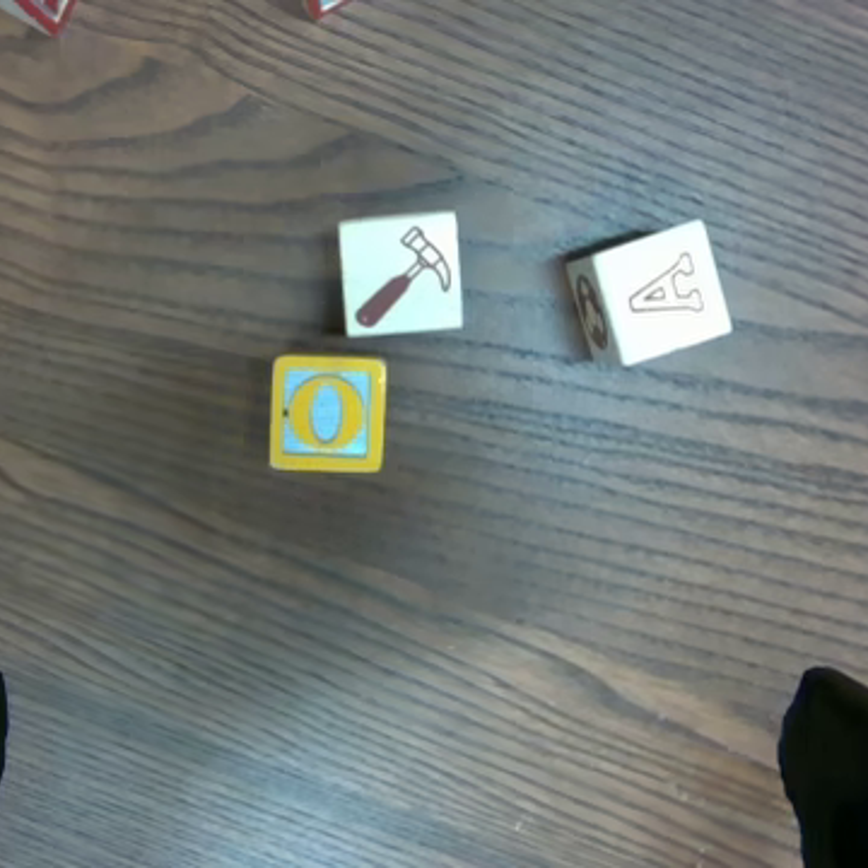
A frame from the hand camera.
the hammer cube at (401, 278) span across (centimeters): 2.9
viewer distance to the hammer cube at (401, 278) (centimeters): 20.0
